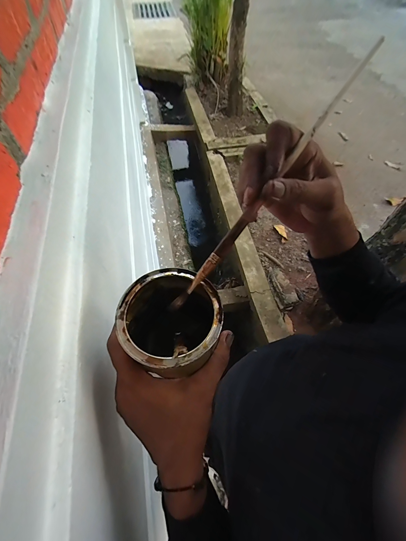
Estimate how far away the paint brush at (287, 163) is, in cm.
23.5
